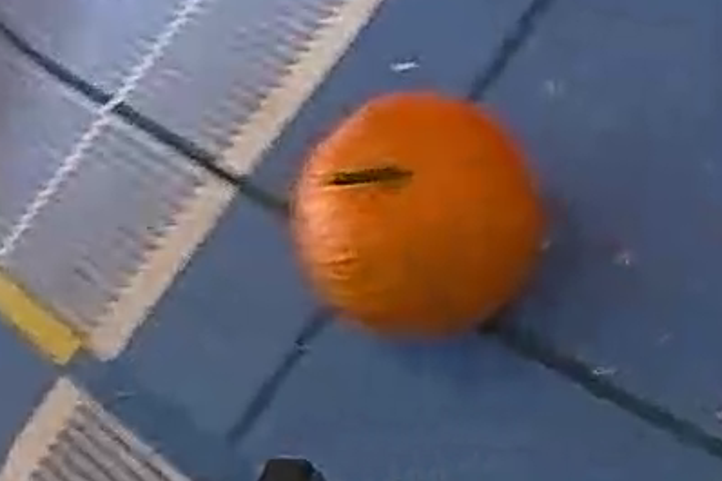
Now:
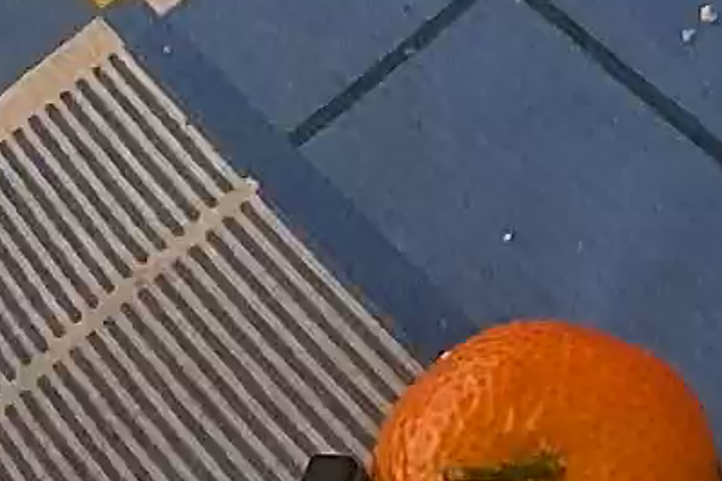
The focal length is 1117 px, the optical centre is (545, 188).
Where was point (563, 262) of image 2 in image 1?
out of view
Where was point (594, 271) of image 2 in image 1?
out of view
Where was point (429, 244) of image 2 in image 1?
out of view
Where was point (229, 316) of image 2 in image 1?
out of view
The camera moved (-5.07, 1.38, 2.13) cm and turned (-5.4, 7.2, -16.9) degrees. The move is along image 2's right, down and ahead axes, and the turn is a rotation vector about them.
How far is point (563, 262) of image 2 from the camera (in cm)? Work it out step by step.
In image 1: out of view, so can't triangulate
Depth: about 15.4 cm
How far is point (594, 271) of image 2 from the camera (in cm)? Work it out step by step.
In image 1: out of view, so can't triangulate
Depth: about 15.4 cm
